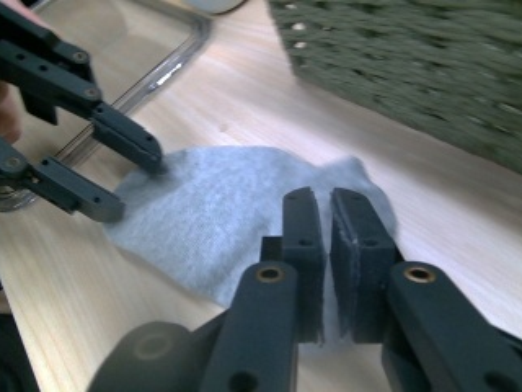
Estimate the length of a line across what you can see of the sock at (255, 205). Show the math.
Real span ≈ 11.6 cm
Endpoints: (137, 255), (359, 162)
Apparent span = √((359 − 137)² + (255 − 162)²) = 241 px
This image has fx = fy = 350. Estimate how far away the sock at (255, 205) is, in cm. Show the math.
Depth = focal length × real span / apparent span = 350 × 11.6 / 241 = 16.8 cm
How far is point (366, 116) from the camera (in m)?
0.18
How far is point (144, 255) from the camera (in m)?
0.17
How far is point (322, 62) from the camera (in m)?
0.18
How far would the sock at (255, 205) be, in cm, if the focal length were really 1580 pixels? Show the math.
Depth = focal length × real span / apparent span = 1580 × 11.6 / 241 = 76.0 cm
